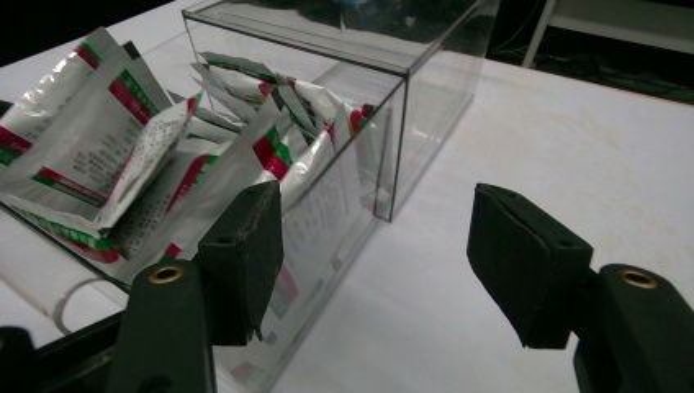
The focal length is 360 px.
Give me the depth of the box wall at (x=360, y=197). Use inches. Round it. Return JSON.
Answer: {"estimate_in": 7}
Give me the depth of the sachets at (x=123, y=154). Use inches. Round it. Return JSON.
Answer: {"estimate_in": 8}
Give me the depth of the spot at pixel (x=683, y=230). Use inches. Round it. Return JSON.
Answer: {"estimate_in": 10}
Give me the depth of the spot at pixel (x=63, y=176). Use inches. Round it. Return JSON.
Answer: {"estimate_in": 6}
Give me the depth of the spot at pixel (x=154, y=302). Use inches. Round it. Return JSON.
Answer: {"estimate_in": 2}
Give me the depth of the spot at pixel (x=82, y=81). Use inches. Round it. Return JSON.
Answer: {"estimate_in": 6}
